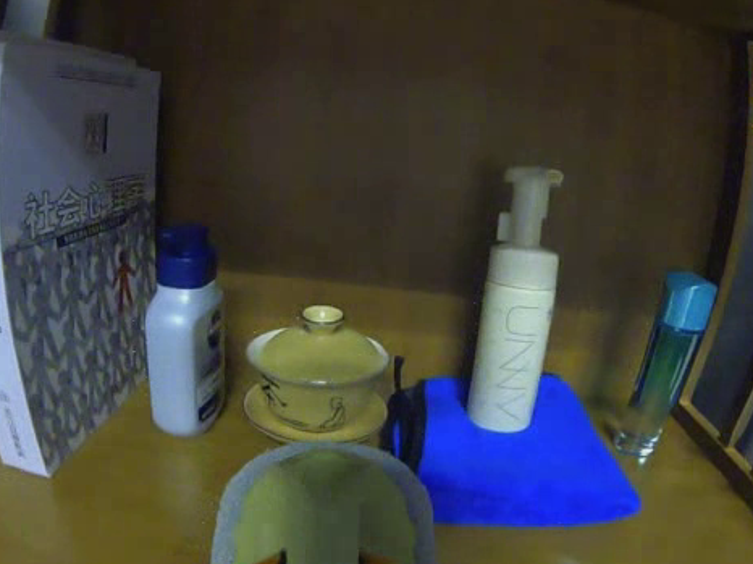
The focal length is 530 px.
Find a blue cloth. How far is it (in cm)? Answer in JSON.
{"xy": [538, 475], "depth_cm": 27.0}
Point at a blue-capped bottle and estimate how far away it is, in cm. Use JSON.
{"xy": [689, 294], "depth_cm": 27.2}
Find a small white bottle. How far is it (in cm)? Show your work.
Location: (186, 327)
Opposite edges: (144, 330), (223, 330)
Span in the image = 223 - 144 = 79 px
True span: about 4.6 cm
Depth = focal length * true span / span in the image = 530 * 4.6 / 79 = 30.9 cm
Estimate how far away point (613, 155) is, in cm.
32.7
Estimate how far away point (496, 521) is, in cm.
25.3
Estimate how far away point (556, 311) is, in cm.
38.6
